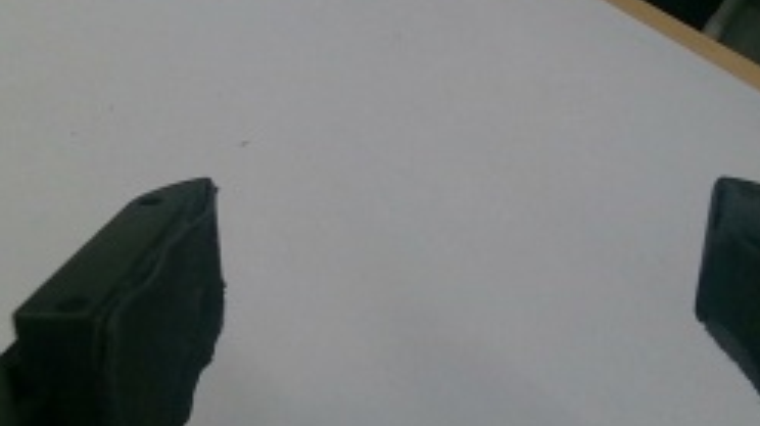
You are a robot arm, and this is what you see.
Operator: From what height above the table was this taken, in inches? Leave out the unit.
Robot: 6.0
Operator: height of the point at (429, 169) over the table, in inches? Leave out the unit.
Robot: 0.0
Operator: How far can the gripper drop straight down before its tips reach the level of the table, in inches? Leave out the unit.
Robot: 3.1
